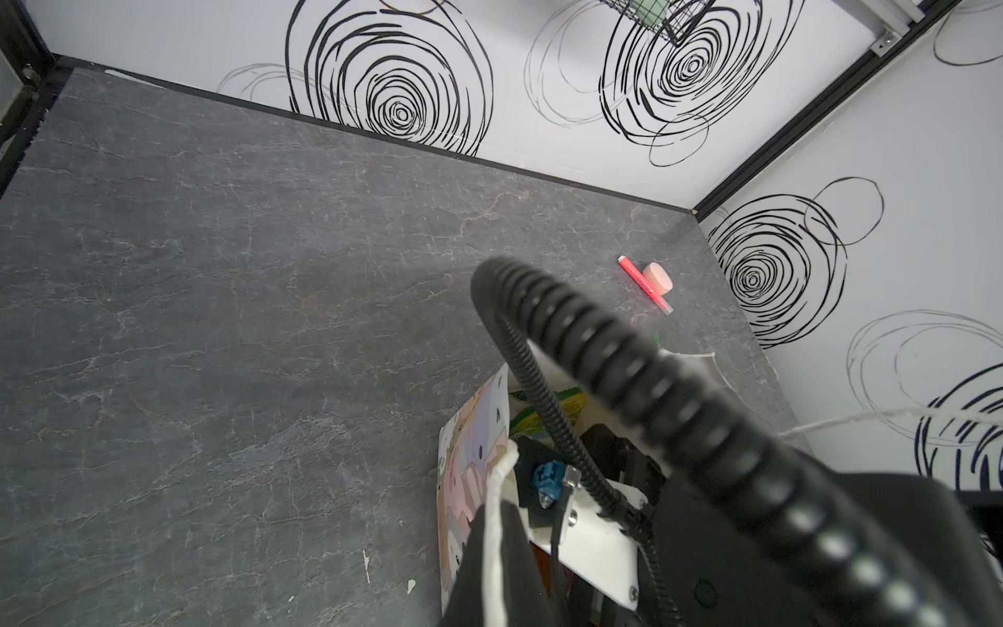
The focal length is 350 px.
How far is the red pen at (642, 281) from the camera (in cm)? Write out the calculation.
Actual size ≈ 13.4 cm
Edge pixels: (619, 256), (670, 312)
Size in pixels = √((670 − 619)² + (312 − 256)²) = 76 px
Depth = focal length × actual size / size in pixels = 350 × 13.4 / 76 = 61.7 cm
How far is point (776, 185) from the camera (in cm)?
77.2
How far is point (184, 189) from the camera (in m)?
0.403
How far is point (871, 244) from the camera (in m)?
0.630
